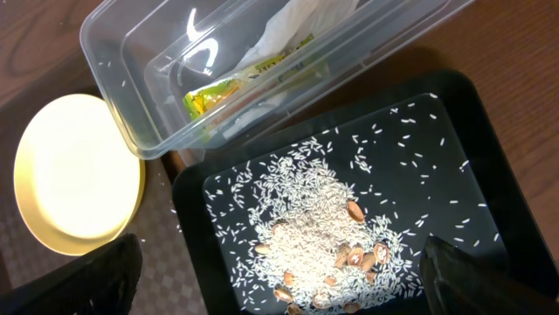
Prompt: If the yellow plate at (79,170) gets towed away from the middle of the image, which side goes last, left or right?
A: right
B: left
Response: A: right

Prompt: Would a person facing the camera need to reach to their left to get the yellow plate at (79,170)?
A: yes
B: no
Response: B: no

